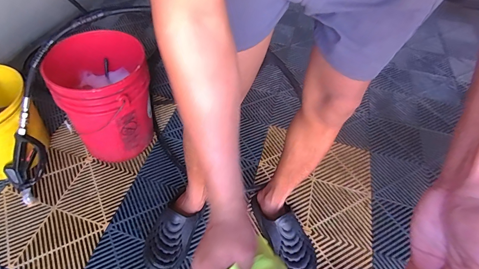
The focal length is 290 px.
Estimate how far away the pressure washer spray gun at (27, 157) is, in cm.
92.9
